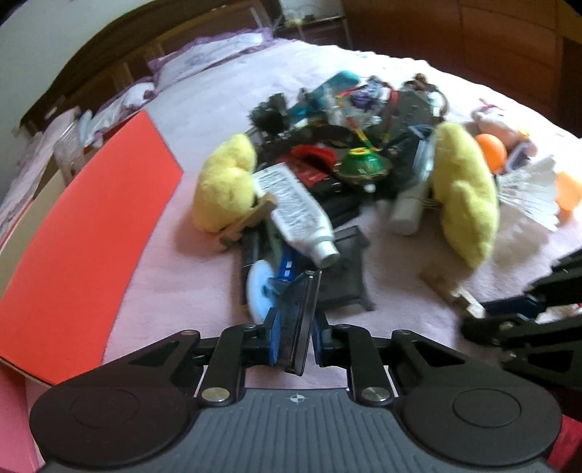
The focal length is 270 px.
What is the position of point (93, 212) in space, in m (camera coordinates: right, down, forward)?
(-0.203, -0.037, 0.214)

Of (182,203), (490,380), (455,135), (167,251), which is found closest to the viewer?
(490,380)

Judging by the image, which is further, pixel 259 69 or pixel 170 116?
pixel 259 69

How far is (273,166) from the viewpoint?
0.825 ft

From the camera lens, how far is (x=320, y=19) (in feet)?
4.092

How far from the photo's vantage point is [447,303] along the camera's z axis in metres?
0.163

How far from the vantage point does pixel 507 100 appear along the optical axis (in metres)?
0.311

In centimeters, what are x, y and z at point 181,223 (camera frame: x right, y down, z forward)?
(-13.4, -3.0, 29.4)

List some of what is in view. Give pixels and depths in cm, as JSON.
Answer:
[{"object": "strip", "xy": [451, 291], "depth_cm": 16.3}, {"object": "white tube", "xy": [298, 207], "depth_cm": 21.9}, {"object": "black plastic stand", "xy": [342, 277], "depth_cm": 18.4}]

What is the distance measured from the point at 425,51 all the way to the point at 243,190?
1.505 m

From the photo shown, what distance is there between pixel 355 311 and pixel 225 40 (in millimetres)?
1732

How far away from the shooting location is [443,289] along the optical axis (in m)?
0.167

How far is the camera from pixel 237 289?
21.5 cm

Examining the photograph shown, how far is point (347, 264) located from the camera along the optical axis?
189 mm

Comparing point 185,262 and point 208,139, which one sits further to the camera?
point 208,139

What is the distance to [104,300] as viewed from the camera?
0.715ft

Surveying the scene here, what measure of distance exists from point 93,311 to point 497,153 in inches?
16.59

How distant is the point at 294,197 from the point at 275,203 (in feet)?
0.060
